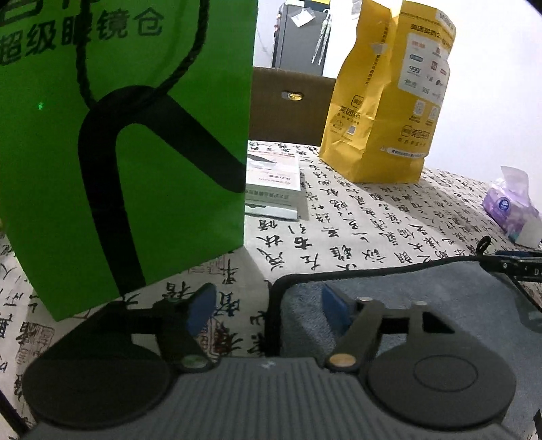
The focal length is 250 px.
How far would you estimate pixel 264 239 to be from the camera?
0.749ft

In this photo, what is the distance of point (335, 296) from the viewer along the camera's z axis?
4.67 inches

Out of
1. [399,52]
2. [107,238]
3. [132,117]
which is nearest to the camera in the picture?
[132,117]

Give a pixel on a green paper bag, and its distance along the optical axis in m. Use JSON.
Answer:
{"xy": [128, 152], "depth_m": 0.116}

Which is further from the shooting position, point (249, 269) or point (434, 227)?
point (434, 227)

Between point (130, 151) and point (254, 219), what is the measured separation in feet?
0.499

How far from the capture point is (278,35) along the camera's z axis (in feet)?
7.424

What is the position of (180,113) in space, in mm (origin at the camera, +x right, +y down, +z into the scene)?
(-49, -62, 124)

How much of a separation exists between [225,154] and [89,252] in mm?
108

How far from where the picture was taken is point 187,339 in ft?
0.226

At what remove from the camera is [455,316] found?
15.0 centimetres

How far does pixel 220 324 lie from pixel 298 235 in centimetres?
12.0

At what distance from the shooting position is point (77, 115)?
8.7 centimetres

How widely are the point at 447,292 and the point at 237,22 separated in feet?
0.831

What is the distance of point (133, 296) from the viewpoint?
0.506 feet

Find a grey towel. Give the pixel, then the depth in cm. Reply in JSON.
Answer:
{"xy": [424, 288], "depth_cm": 17.7}

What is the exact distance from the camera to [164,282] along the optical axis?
170 mm

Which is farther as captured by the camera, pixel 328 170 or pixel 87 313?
pixel 328 170

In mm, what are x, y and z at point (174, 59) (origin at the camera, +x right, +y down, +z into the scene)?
(-49, -86, 103)
